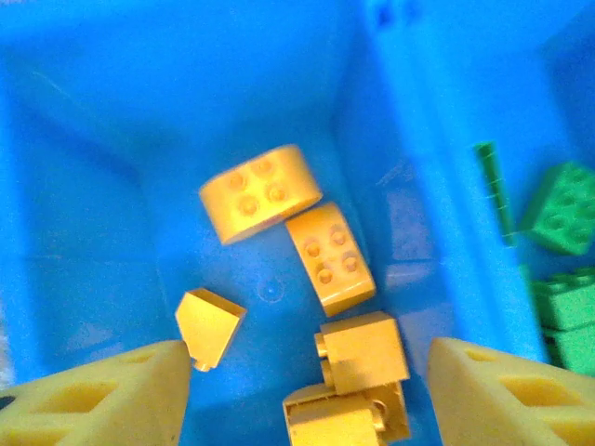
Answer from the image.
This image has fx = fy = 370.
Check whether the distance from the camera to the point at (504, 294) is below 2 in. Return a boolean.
false
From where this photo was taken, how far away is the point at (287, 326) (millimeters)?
223 mm
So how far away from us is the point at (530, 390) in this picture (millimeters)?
70 mm
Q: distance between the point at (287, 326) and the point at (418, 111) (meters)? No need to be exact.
0.15 m
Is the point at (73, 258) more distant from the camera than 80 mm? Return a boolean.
true
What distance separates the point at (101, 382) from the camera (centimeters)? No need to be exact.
7 cm
